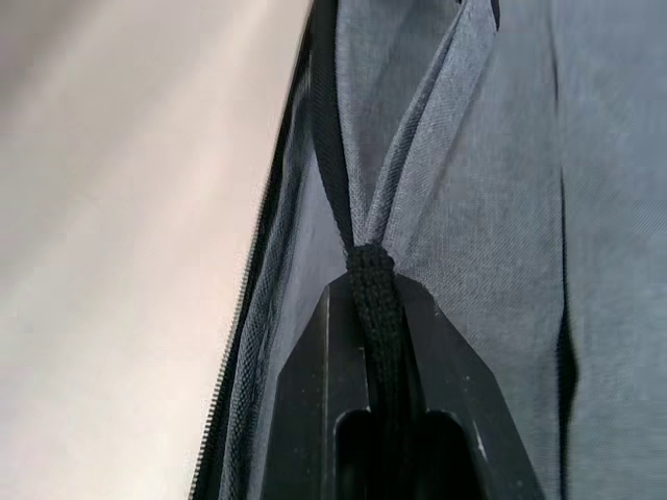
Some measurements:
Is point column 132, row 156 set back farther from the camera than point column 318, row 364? yes
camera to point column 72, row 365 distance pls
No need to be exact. 0.12 metres
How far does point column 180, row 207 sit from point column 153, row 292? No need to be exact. 0.03 metres
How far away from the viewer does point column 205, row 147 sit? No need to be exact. 0.15 metres
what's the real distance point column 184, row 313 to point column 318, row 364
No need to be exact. 0.08 metres
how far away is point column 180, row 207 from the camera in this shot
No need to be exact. 0.14 metres
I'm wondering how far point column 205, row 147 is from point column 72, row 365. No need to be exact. 0.08 metres
